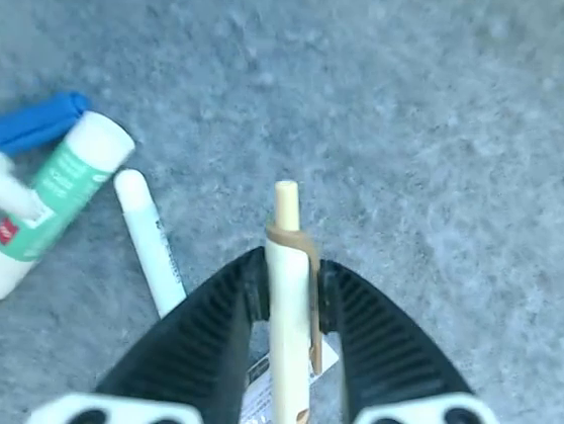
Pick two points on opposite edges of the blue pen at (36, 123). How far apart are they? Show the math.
Actual size ≈ 1.3 cm
Edge pixels: (31, 107), (44, 143)
Apparent size = √((44 - 31)² + (143 - 107)²) = 38 px
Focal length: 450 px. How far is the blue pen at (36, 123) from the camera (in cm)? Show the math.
Distance from the camera = focal length × actual size / apparent size = 450 × 1.3 / 38 = 15.4 cm
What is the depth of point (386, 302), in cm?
10.9
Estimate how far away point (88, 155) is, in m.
0.162
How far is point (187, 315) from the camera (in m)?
0.101
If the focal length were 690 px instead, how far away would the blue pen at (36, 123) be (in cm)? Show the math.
Distance from the camera = focal length × actual size / apparent size = 690 × 1.3 / 38 = 23.6 cm
